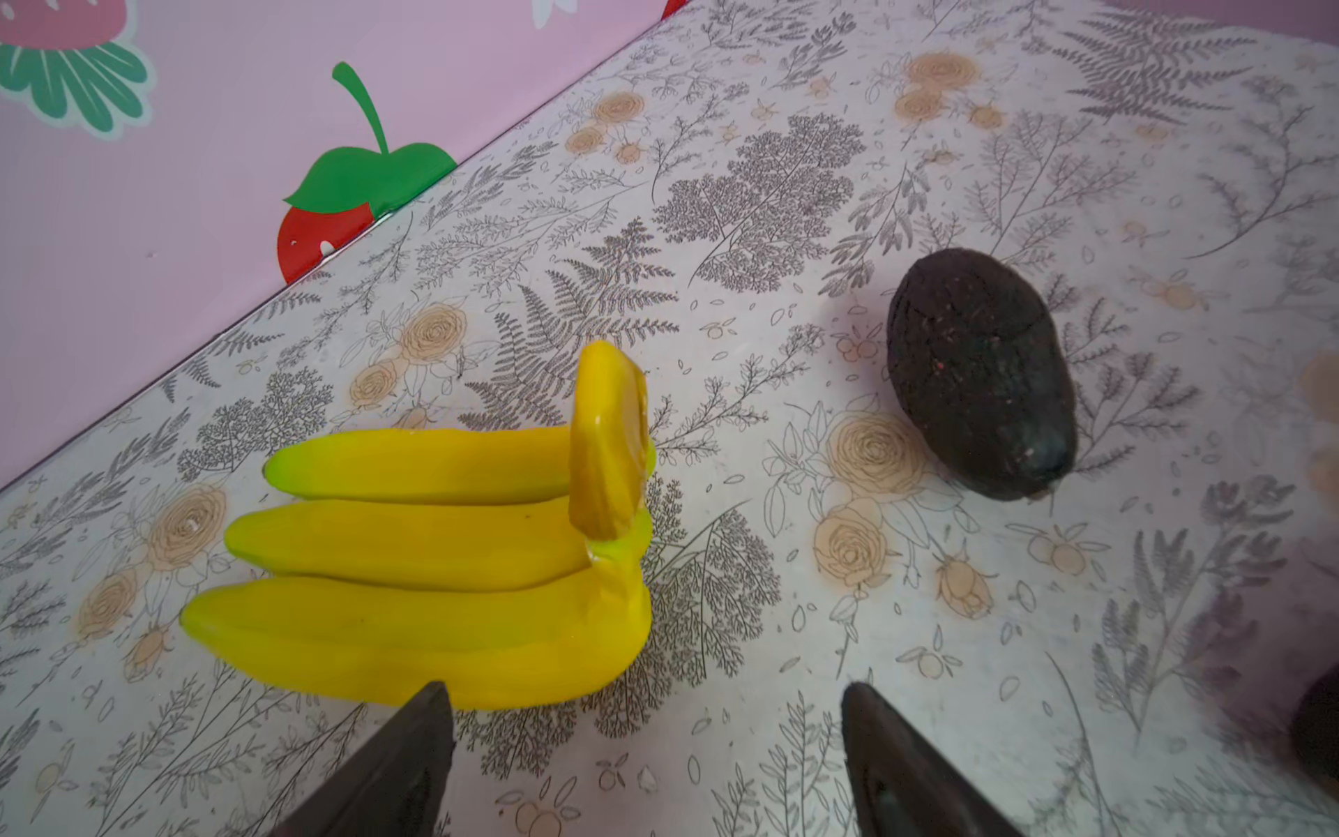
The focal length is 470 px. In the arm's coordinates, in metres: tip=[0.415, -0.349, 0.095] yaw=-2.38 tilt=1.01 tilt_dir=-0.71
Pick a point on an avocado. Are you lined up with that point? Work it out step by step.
Avocado: at (978, 370)
Going straight down, the gripper lands at: (695, 704)
Gap right in the image ≈ 0.103 m
Gap up in the image ≈ 0.087 m
Image right, in the arm's axes = (cos(yaw), sin(yaw)) = (cos(-2.38), sin(-2.38)) = (-0.724, -0.690)
Image up, in the arm's axes = (-sin(yaw), cos(yaw)) = (0.690, -0.724)
Move = gap right × image right + gap up × image up = 0.103 × (-0.724, -0.690) + 0.087 × (0.690, -0.724) = (-0.015, -0.134) m
Goal = tip + move = (0.415, -0.349) + (-0.015, -0.134) = (0.400, -0.483) m
Length of the move = √((-0.015)² + (-0.134)²) = 0.135 m
Lined up (within 0.02 m)? 0.135 ≥ 0.02, so no
